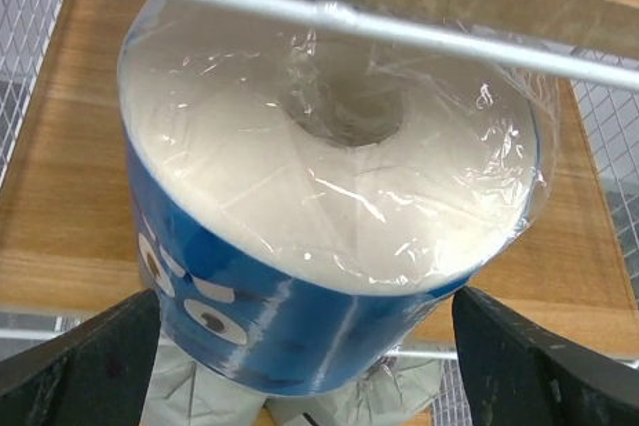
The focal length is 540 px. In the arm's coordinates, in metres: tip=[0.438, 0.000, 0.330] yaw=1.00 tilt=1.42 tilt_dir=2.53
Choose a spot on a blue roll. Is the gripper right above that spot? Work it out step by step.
Blue roll: pixel (332, 178)
Where the gripper would land: (306, 302)
Error right in the image ~ -0.002 m
Error up in the image ~ 0.013 m
Image right, in the arm's axes = (cos(yaw), sin(yaw)) = (cos(1.00), sin(1.00)) = (0.540, 0.841)
Image up, in the arm's axes = (-sin(yaw), cos(yaw)) = (-0.841, 0.540)
Move = error right * image right + error up * image up = -0.002 * (0.540, 0.841) + 0.013 * (-0.841, 0.540) = (-0.012, 0.005) m
Goal = tip + move = (0.438, 0.000) + (-0.012, 0.005) = (0.426, 0.005) m
Length of the move = sqrt((-0.012)**2 + 0.005**2) = 0.013 m
Lined up (within 0.02 m)? 0.013 < 0.02, so yes
